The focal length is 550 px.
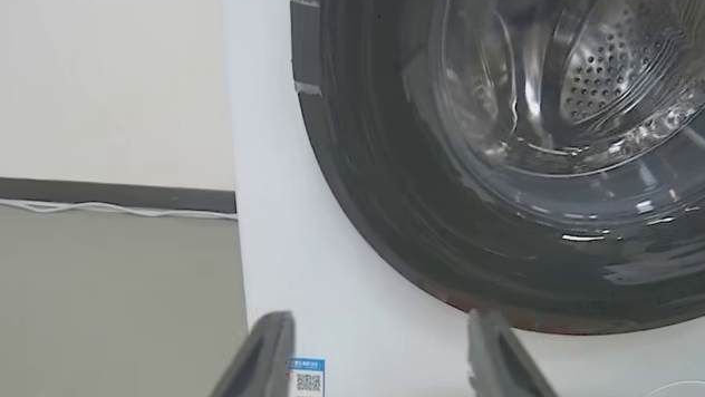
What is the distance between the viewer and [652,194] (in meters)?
0.510

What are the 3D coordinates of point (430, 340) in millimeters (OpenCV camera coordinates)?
(85, 157, 592)

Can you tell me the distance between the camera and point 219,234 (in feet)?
3.874

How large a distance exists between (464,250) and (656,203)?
190mm

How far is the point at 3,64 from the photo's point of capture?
1.246 metres

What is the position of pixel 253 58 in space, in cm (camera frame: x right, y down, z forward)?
(-8.2, -11.5, 49.0)

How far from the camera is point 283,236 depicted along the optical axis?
557 mm

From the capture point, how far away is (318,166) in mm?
521

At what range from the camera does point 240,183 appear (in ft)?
1.783

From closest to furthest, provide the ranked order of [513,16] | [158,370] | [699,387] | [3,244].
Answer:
[513,16]
[699,387]
[158,370]
[3,244]

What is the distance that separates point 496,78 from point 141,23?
35.40 inches

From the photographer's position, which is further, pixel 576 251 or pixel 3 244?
pixel 3 244

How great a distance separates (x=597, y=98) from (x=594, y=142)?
40mm

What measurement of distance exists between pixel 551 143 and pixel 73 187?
118.3 cm

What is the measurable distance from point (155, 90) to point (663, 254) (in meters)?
1.062

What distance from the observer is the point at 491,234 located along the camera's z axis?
50.9cm

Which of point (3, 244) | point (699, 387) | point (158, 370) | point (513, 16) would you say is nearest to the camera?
point (513, 16)

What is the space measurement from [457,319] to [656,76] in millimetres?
297

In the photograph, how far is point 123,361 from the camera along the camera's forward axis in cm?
82.3

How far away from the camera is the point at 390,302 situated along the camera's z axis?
1.886ft

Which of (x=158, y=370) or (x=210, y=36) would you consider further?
(x=210, y=36)

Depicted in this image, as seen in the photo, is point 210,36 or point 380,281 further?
point 210,36

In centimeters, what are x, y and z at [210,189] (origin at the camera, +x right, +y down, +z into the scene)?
(-33.2, -1.9, 133.3)
